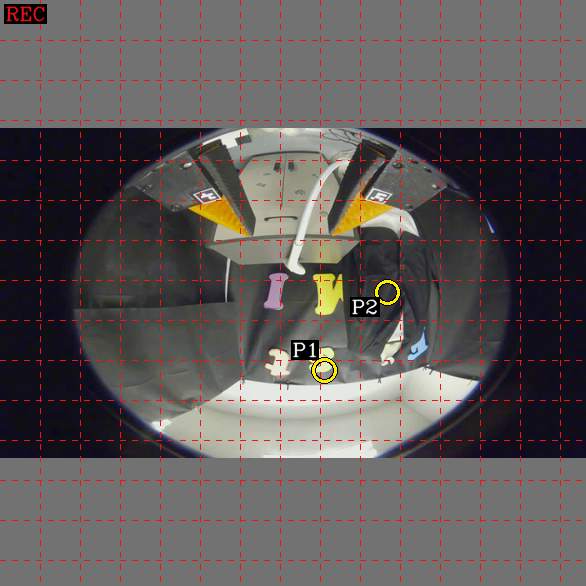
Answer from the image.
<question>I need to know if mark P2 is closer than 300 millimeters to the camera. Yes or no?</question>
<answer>no</answer>
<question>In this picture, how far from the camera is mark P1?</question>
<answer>It's 953 millimeters away.</answer>
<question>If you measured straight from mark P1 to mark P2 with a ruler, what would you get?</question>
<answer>They're about 847 millimeters apart.</answer>
